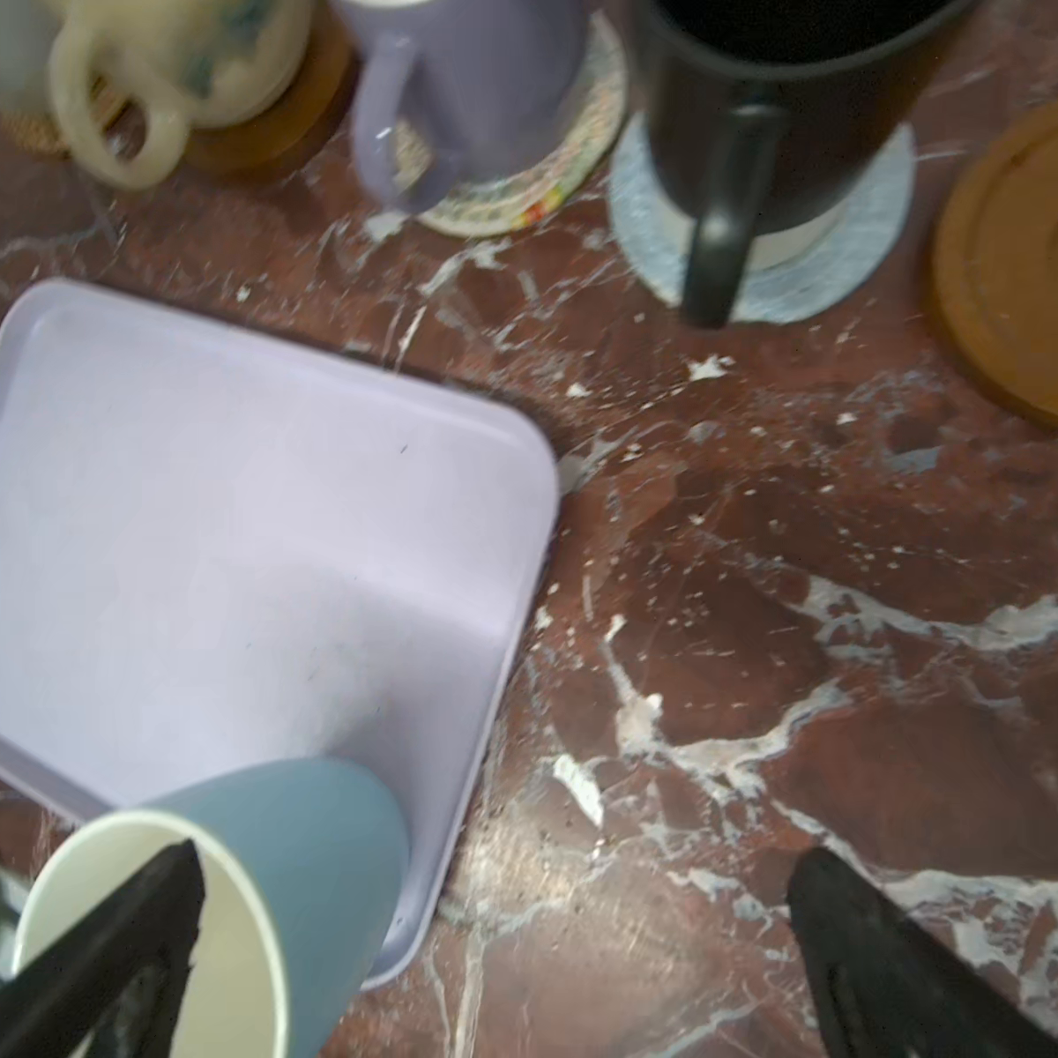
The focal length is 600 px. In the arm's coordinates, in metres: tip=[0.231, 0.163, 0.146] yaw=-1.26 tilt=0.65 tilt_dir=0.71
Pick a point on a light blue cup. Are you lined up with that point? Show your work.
Light blue cup: at (300, 831)
Where the gripper would land if it went straight down: (595, 725)
Gap right in the picture ≈ -0.076 m
Gap up in the picture ≈ -0.020 m
Picture right, in the arm's axes = (cos(yaw), sin(yaw)) = (cos(-1.26), sin(-1.26)) = (0.306, -0.952)
Picture up, in the arm's axes = (-sin(yaw), cos(yaw)) = (0.952, 0.306)
Move = gap right × picture right + gap up × picture up = -0.076 × (0.306, -0.952) + (-0.020) × (0.952, 0.306) = (-0.042, 0.066) m
Target = tip + move = (0.231, 0.163) + (-0.042, 0.066) = (0.189, 0.229) m
Length of the move = √((-0.042)² + 0.066²) = 0.078 m
Lined up (within 0.02 m)? 0.078 ≥ 0.02, so no
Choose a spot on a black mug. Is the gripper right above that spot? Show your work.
Black mug: at (782, 85)
Where the gripper would land if it went straight down: (595, 725)
Gap right in the picture ≈ 0.055 m
Gap up in the picture ≈ 0.146 m
Picture right, in the arm's axes = (cos(yaw), sin(yaw)) = (cos(-1.26), sin(-1.26)) = (0.306, -0.952)
Picture up, in the arm's axes = (-sin(yaw), cos(yaw)) = (0.952, 0.306)
Move = gap right × picture right + gap up × picture up = 0.055 × (0.306, -0.952) + 0.146 × (0.952, 0.306) = (0.156, -0.008) m
Target = tip + move = (0.231, 0.163) + (0.156, -0.008) = (0.387, 0.155) m
Length of the move = √(0.156² + (-0.008)²) = 0.156 m
Lined up (within 0.02 m)? 0.156 ≥ 0.02, so no
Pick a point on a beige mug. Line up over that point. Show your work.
Beige mug: at (205, 60)
Where the gripper would land if it went straight down: (595, 725)
Gap right in the picture ≈ -0.141 m
Gap up in the picture ≈ 0.241 m
Picture right, in the arm's axes = (cos(yaw), sin(yaw)) = (cos(-1.26), sin(-1.26)) = (0.306, -0.952)
Picture up, in the arm's axes = (-sin(yaw), cos(yaw)) = (0.952, 0.306)
Move = gap right × picture right + gap up × picture up = -0.141 × (0.306, -0.952) + 0.241 × (0.952, 0.306) = (0.186, 0.208) m
Target = tip + move = (0.231, 0.163) + (0.186, 0.208) = (0.417, 0.371) m
Length of the move = √(0.186² + 0.208²) = 0.279 m
Lined up to begin with (within 0.02 m)? 0.279 ≥ 0.02, so no
